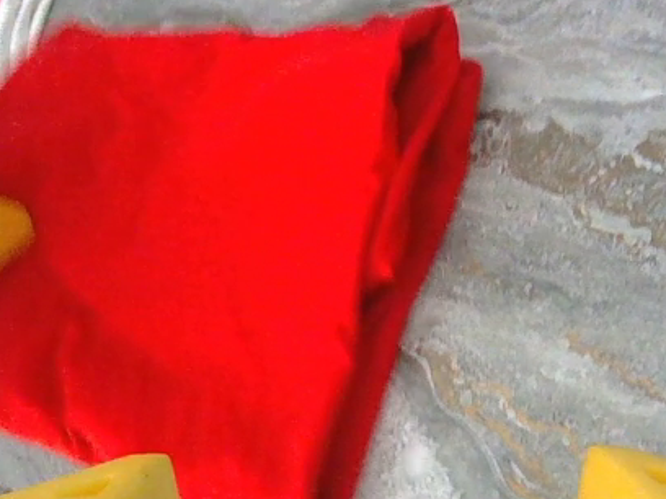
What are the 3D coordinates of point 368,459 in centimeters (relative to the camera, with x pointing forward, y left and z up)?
(24.1, -1.3, -7.9)

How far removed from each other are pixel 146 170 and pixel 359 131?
0.12m

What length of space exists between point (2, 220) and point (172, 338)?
0.10 meters

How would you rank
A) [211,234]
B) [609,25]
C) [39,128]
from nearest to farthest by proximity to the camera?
[609,25]
[211,234]
[39,128]

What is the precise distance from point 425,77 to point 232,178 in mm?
95

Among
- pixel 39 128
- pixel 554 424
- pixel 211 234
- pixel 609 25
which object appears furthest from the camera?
pixel 39 128

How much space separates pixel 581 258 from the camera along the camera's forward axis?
22.3cm

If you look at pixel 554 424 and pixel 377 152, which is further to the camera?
pixel 377 152

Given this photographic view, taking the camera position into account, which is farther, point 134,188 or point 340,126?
point 134,188

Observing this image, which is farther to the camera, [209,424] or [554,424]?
[209,424]

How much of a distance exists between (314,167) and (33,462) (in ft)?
0.71

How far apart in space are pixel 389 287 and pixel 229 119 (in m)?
0.12

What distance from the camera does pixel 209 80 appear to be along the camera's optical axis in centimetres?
31.5

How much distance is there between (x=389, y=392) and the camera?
0.805ft

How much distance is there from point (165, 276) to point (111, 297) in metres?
0.03

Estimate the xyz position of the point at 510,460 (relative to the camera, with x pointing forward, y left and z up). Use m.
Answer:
(0.214, -0.060, -0.072)

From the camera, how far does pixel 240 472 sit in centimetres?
23.8

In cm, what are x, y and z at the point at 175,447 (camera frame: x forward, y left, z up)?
(25.3, 6.1, -7.7)

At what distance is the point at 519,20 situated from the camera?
0.27 meters

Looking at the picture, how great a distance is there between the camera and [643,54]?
23.5cm

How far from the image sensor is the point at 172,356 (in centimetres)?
27.2

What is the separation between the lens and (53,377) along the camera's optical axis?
285 mm

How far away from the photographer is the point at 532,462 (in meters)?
0.21
